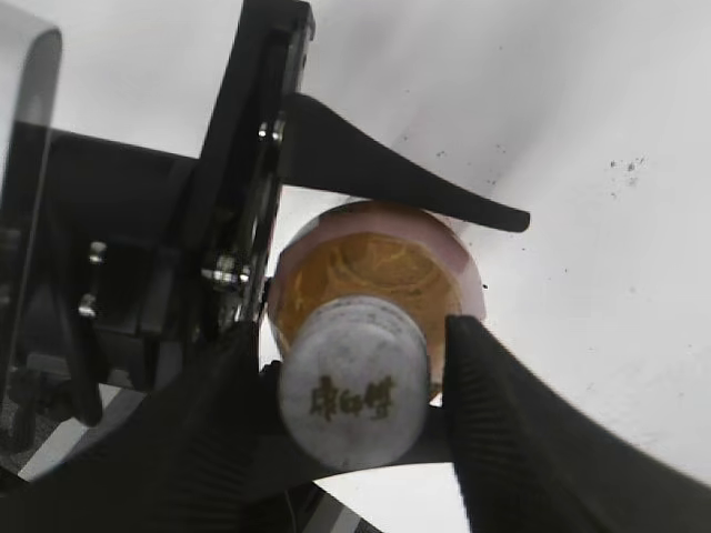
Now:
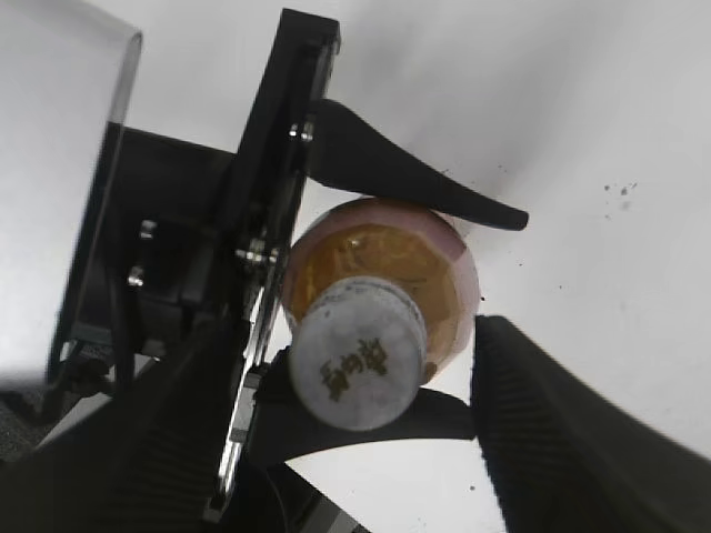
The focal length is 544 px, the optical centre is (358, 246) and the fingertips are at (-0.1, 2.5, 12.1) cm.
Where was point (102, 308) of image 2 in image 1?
[54, 338]
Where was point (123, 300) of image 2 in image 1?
[77, 329]
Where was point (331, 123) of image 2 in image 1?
[304, 122]
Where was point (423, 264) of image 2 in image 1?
[424, 277]
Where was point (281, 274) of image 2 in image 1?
[263, 287]
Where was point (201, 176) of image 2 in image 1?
[158, 187]
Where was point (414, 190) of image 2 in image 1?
[404, 192]
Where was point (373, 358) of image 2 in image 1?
[372, 393]
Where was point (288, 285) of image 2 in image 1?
[275, 298]
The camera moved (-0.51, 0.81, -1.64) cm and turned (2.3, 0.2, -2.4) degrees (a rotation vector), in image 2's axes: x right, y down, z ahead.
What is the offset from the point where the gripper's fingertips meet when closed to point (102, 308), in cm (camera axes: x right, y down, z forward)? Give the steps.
In image 1: (54, 338)
Lens distortion: small
Corrected for the turn = (54, 338) rotated by (-2.3, -0.2, 2.4) degrees = (45, 348)
Parallax in x = 45 - 102 = -57 px
Pixels from centre = 45 - 358 = -313 px
Depth = (focal length * move right - pixels from centre * move ahead) / parallax = (544 * (-0.51) - (-313) * (-1.64)) / (-57) = (-277.44 - 513.32) / (-57) = -790.76 / (-57) = 13.9 cm
Right of the camera = (x - centre x) * depth / focal length = (102 - 358) * 13.9 / 544 = -6.5 cm
Down from the camera = (y - centre y) * depth / focal length = (308 - 246) * 13.9 / 544 = 1.6 cm
Offset = (right, down, depth) - fingertips = (-6.5, 1.6, 13.9) - (-0.1, 2.5, 12.1) = (-6.4, -0.9, 1.8) cm
Would the fingertips close on that exact spot? no
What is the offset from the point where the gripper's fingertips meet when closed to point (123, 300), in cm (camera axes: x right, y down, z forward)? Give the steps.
In image 1: (77, 329)
Lens distortion: small
Corrected for the turn = (77, 329) rotated by (-2.3, -0.2, 2.4) degrees = (69, 340)
Parallax in x = 69 - 123 = -54 px
Pixels from centre = 69 - 358 = -289 px
Depth = (focal length * move right - pixels from centre * move ahead) / parallax = (544 * (-0.51) - (-289) * (-1.64)) / (-54) = (-277.44 - 473.96) / (-54) = -751.4 / (-54) = 13.9 cm
Right of the camera = (x - centre x) * depth / focal length = (123 - 358) * 13.9 / 544 = -6.0 cm
Down from the camera = (y - centre y) * depth / focal length = (300 - 246) * 13.9 / 544 = 1.4 cm
Offset = (right, down, depth) - fingertips = (-6.0, 1.4, 13.9) - (-0.1, 2.5, 12.1) = (-5.9, -1.1, 1.8) cm
Would the fingertips close on that exact spot? no
